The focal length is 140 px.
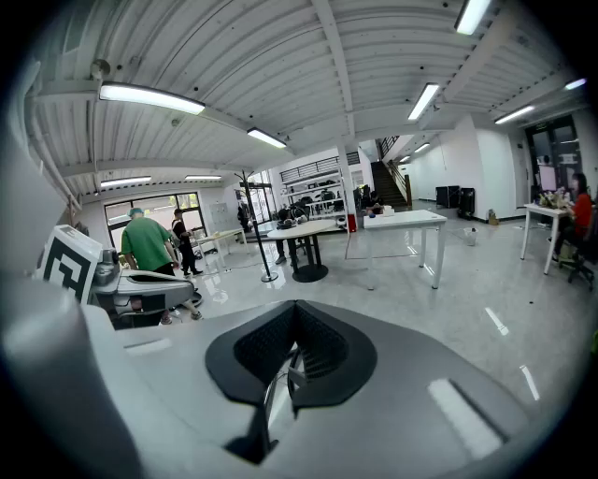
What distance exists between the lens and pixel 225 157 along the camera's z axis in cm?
331.5

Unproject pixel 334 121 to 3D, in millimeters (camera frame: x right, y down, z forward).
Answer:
(803, -2593, 2554)

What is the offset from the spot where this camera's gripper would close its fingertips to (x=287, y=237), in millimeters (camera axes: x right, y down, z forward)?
(-118, -62, 1417)

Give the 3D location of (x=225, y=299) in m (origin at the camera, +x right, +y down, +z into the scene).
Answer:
(-1.013, 0.858, 1.736)

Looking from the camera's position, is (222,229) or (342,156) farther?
(222,229)

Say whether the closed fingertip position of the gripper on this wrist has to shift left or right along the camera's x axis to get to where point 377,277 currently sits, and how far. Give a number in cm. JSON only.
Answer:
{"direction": "right", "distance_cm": 96.4}

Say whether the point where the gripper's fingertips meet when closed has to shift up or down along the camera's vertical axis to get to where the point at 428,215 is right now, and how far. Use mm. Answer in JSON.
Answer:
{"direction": "up", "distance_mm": 268}

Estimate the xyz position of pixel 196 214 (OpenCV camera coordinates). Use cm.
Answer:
(-405.4, -92.4, 485.4)

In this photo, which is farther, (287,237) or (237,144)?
(237,144)

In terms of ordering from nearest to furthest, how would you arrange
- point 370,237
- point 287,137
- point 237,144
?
1. point 370,237
2. point 287,137
3. point 237,144

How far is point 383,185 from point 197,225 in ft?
24.945

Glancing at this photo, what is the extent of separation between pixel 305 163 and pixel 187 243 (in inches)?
207.45

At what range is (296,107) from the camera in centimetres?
194.6

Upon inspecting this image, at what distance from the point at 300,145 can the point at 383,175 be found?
3727mm

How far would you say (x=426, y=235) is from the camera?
2273 mm

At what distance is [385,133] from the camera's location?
2.943 m

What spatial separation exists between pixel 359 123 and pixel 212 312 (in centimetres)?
467.3

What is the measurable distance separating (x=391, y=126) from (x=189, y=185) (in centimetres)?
682.4

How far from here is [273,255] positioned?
10.327ft

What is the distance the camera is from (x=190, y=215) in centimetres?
464.5

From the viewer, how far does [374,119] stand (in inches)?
98.14

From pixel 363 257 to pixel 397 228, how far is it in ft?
3.778

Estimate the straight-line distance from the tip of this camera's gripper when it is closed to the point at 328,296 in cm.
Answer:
152.4

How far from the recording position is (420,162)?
4007 mm

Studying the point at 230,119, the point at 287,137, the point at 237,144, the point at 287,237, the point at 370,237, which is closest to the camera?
the point at 370,237

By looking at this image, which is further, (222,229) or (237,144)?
(222,229)

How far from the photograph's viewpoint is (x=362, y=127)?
9.603 ft
